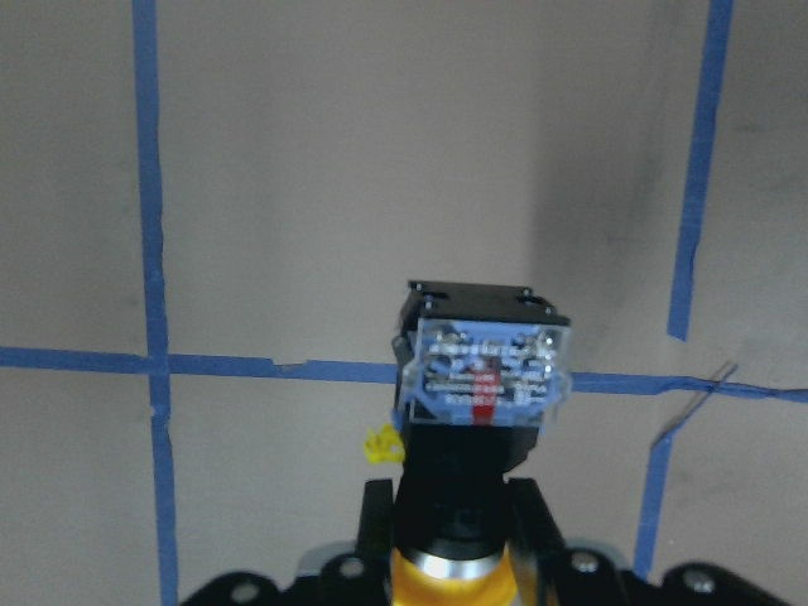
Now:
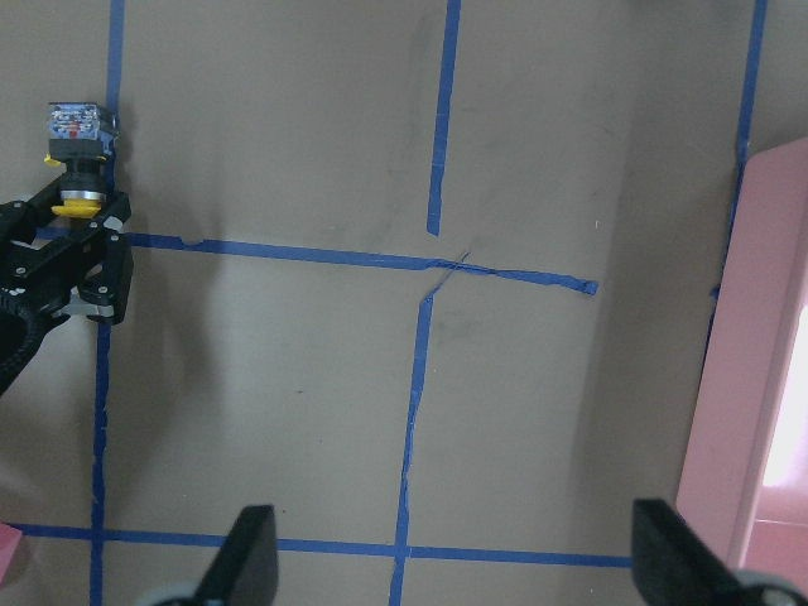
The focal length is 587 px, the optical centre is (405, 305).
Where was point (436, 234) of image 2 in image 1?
[682, 337]
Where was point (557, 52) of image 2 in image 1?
out of view
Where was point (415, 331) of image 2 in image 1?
[644, 486]
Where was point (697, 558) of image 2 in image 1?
on the gripper
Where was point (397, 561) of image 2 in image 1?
out of view
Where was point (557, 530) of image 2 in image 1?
out of view
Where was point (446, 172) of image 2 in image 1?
[704, 237]
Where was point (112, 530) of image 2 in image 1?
out of view
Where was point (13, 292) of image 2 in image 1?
moved
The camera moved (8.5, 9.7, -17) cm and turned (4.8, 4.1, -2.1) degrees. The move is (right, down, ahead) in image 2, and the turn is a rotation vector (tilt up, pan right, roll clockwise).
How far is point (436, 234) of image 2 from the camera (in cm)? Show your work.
In image 1: (682, 337)
Lens distortion: small
Without the rotation = (682, 337) rotated by (-4.8, -4.1, 2.1) degrees = (632, 394)
Disparity in x = 632 - 436 = 196 px
Pixels from centre = 632 - 405 = 227 px
Depth = (focal length * move right - pixels from centre * move ahead) / disparity = (587 * 8.5 - 227 * (-17)) / 196 = (4989.5 - (-3859)) / 196 = 8848.5 / 196 = 45.1 cm
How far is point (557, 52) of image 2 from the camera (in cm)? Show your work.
In image 1: out of view, so can't triangulate
Estimated depth ≈ 43.8 cm
